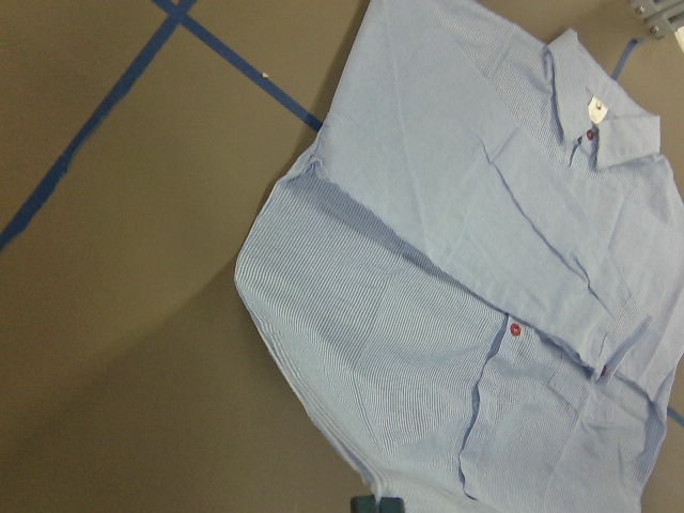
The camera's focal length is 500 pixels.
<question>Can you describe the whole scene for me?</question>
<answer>A pale blue collared shirt with red buttons is spread out on a brown surface marked with strips of blue tape. One sleeve is laid across the front of the shirt. A dark gripper tip shows at the bottom edge, near the shirt's hem, and a grey metal part is visible in the top right corner.</answer>
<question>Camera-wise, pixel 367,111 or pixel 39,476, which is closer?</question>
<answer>Pixel 39,476.</answer>
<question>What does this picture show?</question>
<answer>A light blue, finely striped button-up shirt lies on a brown surface with one sleeve folded across its front.</answer>
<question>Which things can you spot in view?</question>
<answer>I can see a light blue shirt, strips of blue tape, a brown surface, a dark gripper tip and a grey metal part.</answer>
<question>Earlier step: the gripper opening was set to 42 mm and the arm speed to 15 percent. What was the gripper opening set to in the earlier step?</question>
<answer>42 mm</answer>
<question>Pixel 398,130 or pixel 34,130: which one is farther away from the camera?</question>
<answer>Pixel 398,130.</answer>
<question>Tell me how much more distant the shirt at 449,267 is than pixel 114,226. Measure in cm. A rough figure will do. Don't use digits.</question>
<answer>Twelve centimetres.</answer>
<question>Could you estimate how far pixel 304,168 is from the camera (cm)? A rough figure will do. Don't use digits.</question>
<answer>Forty-one centimetres.</answer>
